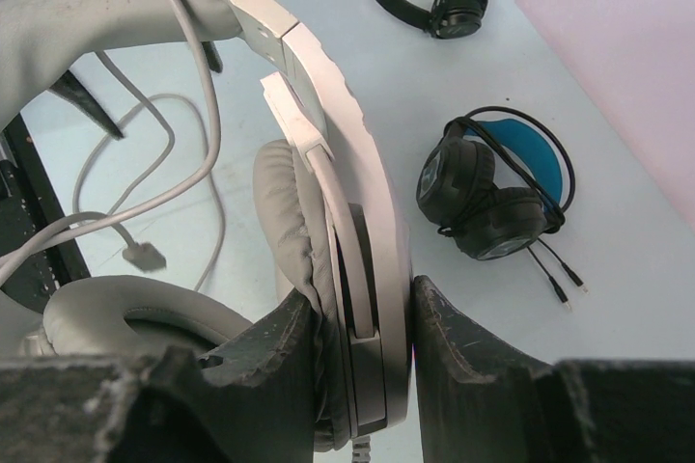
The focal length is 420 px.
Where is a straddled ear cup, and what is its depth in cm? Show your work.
Location: (506, 224)
Edges: (455, 237), (543, 208)
Size in the image = sqrt((543 - 455)**2 + (237 - 208)**2) = 93 px
Real size ~ 9.6 cm
Distance = focal length * real size / size in the image = 420 * 9.6 / 93 = 43.4 cm
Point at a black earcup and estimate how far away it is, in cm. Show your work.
Location: (455, 180)
Edges: (419, 205), (488, 148)
Size in the image = sqrt((488 - 419)**2 + (205 - 148)**2) = 89 px
Real size ~ 9.4 cm
Distance = focal length * real size / size in the image = 420 * 9.4 / 89 = 44.4 cm
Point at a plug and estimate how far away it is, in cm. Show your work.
Location: (139, 255)
Edges: (130, 246), (162, 268)
Size in the image = sqrt((162 - 130)**2 + (268 - 246)**2) = 39 px
Real size ~ 4.1 cm
Distance = focal length * real size / size in the image = 420 * 4.1 / 39 = 44.2 cm
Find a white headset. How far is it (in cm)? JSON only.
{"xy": [333, 226], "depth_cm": 11.8}
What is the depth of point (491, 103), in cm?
58.9
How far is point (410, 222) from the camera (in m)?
0.499
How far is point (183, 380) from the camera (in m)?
0.036
